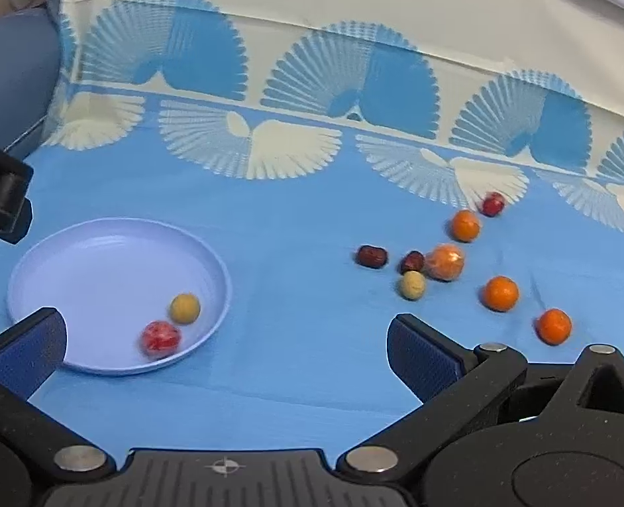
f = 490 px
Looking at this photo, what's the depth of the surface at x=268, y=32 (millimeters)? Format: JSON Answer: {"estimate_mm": 679}
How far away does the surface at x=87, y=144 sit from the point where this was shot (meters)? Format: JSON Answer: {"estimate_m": 0.640}
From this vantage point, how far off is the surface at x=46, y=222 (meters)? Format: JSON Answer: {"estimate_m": 0.491}
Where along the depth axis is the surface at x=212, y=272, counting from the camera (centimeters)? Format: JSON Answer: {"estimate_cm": 45.9}
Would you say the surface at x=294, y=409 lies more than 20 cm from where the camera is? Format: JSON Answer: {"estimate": true}
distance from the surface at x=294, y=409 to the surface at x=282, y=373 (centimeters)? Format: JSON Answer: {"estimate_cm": 3.7}
